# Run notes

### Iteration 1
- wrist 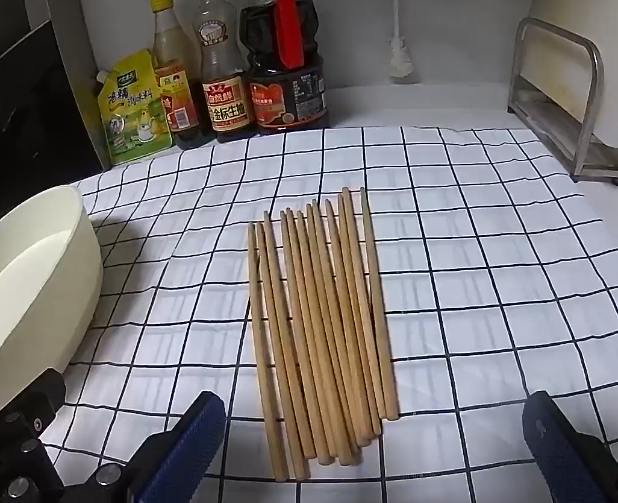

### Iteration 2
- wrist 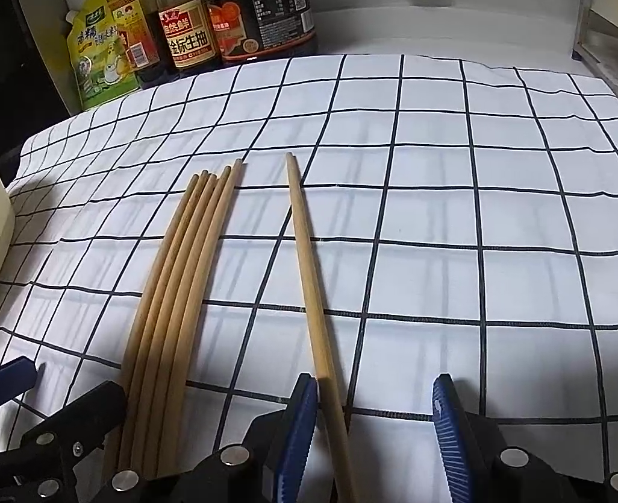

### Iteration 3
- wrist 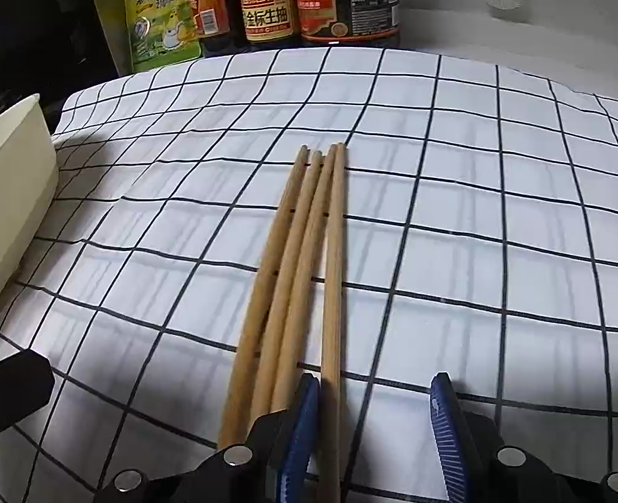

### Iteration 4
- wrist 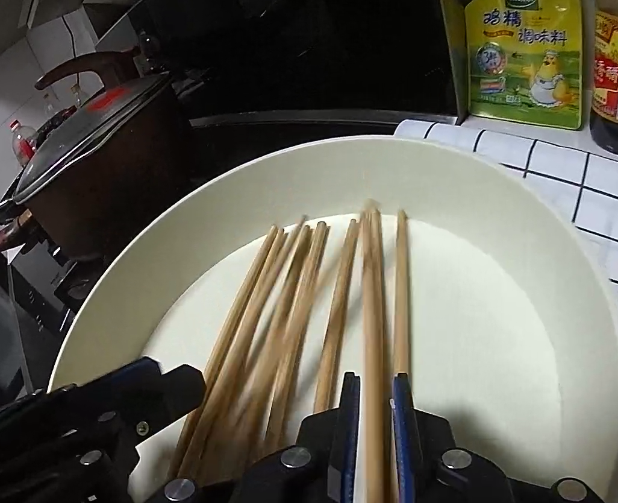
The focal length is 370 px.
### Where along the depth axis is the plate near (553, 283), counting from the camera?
13.8 cm

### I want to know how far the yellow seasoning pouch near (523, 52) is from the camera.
29.5 cm

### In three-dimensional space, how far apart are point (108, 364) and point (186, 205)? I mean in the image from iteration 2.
10.2 cm

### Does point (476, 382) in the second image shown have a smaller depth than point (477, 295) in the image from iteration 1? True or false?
True

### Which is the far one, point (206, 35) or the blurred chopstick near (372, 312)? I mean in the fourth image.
Point (206, 35)

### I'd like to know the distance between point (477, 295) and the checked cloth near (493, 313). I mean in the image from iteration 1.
1.9 cm

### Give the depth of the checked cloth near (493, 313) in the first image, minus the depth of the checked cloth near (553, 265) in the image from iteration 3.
9.5 cm

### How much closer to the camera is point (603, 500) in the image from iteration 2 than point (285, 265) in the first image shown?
26.0 cm

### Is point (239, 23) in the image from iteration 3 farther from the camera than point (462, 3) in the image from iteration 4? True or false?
True

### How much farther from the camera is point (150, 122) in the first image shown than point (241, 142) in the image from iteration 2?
29.0 cm

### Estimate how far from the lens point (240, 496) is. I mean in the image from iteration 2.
6.5 cm

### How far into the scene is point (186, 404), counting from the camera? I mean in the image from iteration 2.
13.6 cm

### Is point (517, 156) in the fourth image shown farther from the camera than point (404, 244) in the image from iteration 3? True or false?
True

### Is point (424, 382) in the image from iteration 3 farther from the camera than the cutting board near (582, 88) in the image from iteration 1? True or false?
False

